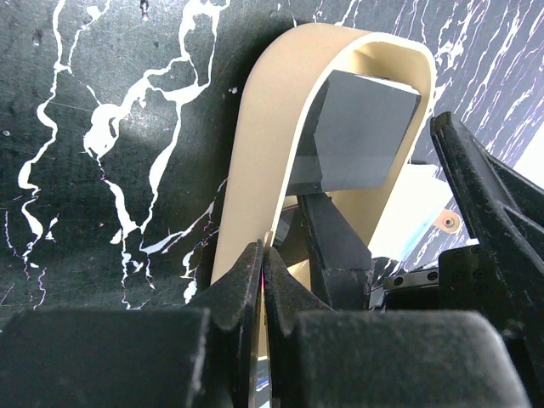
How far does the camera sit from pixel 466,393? Around 29 mm.
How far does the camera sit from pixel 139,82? Around 119 mm.
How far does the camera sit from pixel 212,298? Around 83 mm.
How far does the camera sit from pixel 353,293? Around 162 mm.
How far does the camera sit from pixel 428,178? Around 310 mm.
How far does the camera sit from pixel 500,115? Around 413 mm.
